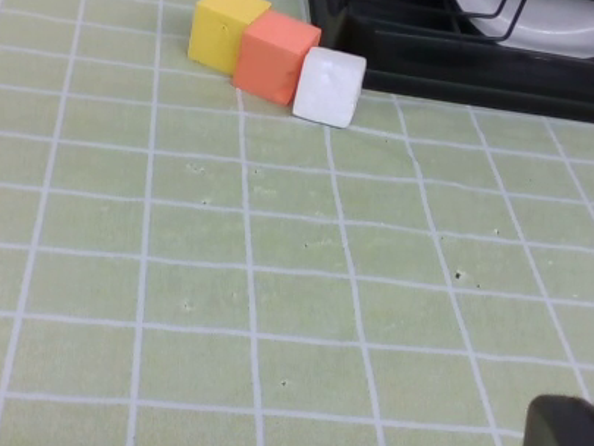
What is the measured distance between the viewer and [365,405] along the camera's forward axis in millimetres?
355

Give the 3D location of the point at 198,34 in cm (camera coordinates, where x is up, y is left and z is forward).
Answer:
(11.0, 5.7, 51.8)

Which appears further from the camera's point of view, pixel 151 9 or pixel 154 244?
pixel 151 9

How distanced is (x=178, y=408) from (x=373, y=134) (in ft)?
0.753

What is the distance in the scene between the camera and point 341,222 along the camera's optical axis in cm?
44.1

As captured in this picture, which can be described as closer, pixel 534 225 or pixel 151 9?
pixel 534 225

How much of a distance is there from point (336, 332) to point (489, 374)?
67 millimetres

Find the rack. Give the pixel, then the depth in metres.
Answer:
(370,18), 0.531 metres

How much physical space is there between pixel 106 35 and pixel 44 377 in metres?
0.262

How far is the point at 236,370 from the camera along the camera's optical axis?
35.4 cm

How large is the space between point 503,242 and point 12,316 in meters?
0.245

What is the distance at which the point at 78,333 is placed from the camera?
0.350 m

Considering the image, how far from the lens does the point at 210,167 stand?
17.78 inches

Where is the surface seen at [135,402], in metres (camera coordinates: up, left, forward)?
(-0.068, 0.061, 0.331)

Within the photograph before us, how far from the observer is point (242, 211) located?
0.431 meters

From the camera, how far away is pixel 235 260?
0.403m

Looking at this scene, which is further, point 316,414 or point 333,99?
point 333,99

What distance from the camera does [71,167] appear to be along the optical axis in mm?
428
